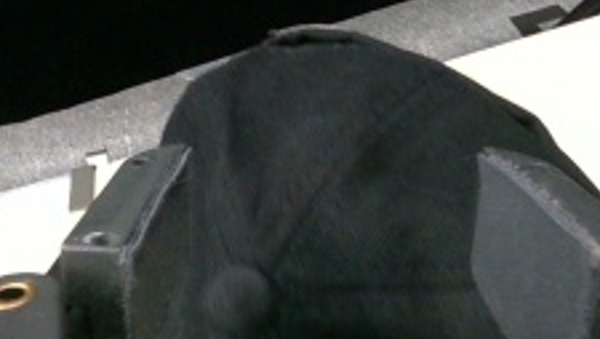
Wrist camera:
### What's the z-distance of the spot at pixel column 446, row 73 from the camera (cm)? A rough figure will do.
around 17 centimetres

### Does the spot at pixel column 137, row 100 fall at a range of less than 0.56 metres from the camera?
no

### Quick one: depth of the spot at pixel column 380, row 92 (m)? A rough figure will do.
around 0.16 metres

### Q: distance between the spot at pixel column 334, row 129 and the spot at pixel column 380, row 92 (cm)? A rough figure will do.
around 2 centimetres

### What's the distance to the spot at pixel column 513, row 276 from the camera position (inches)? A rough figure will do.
around 4 inches

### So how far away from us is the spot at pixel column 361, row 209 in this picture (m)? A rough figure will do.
around 0.13 metres

